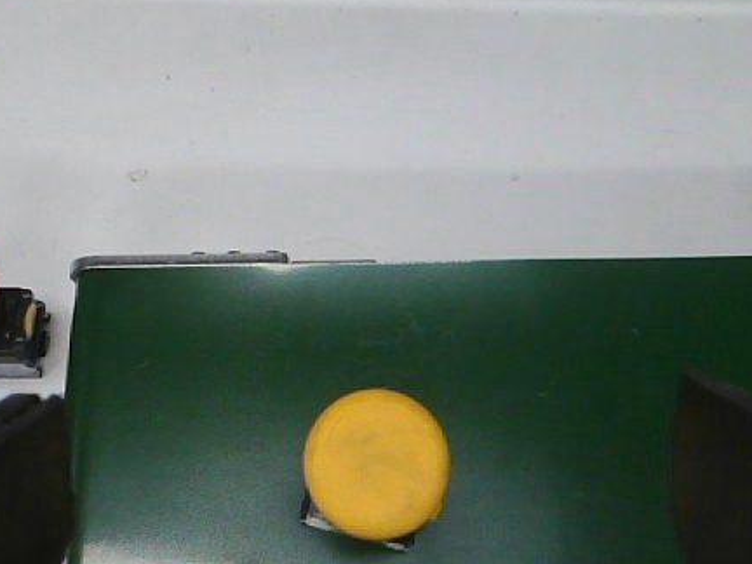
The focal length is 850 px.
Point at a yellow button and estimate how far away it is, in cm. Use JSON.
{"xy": [376, 462], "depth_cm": 22.8}
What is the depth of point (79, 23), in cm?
43.6
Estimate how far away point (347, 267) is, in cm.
31.5
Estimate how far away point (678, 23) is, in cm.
44.7
